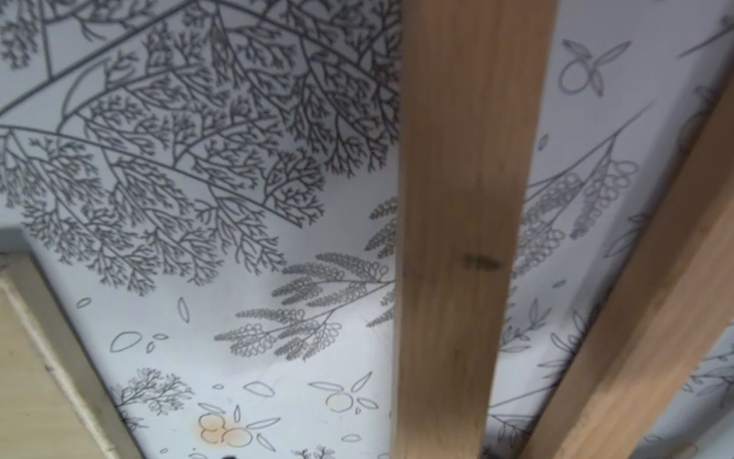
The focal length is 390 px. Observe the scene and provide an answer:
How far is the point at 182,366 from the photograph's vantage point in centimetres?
11.0

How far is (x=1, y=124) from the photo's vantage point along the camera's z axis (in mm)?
82

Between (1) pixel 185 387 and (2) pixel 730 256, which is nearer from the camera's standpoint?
(2) pixel 730 256

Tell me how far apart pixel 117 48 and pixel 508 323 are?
10.7cm

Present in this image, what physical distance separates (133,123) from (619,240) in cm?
11.2

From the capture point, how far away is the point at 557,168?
0.087 meters

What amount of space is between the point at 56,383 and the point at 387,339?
93mm

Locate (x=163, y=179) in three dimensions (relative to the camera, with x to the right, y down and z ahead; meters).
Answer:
(-0.046, -0.010, 0.088)

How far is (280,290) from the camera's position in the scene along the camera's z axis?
101 millimetres

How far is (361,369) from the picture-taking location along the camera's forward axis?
113 millimetres

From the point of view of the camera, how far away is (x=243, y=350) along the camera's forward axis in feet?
0.357

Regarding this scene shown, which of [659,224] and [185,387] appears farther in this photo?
[185,387]

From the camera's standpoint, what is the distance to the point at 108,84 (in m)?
0.080

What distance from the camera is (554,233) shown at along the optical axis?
0.307ft

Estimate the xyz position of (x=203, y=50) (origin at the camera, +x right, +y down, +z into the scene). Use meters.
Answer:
(-0.032, -0.032, 0.077)

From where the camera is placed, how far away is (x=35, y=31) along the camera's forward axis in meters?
0.075

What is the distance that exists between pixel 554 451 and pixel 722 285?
56 millimetres

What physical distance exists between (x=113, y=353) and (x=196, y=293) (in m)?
0.032

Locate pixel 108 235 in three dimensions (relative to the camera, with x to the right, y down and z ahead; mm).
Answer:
(-62, 2, 93)

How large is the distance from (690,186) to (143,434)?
159mm

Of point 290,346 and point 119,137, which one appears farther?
point 290,346
